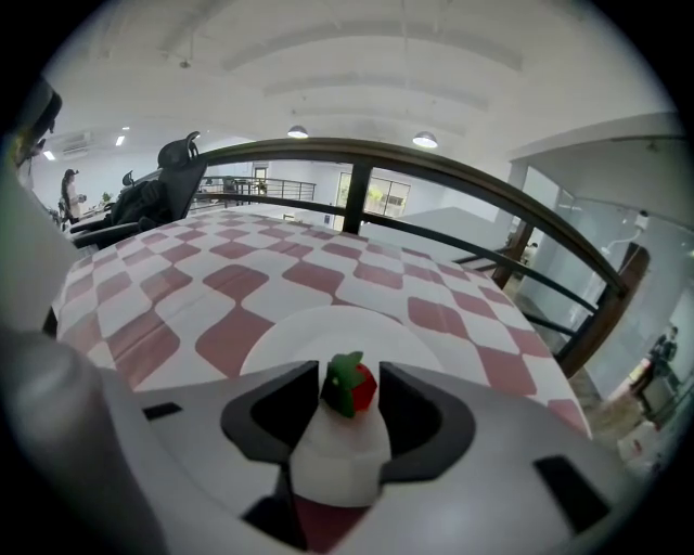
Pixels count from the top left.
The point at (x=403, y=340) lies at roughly 6 in from the camera.
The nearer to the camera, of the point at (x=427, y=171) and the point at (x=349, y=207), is the point at (x=427, y=171).
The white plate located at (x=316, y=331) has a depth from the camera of 6 in.
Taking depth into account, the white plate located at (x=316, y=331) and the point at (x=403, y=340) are 3 in apart.
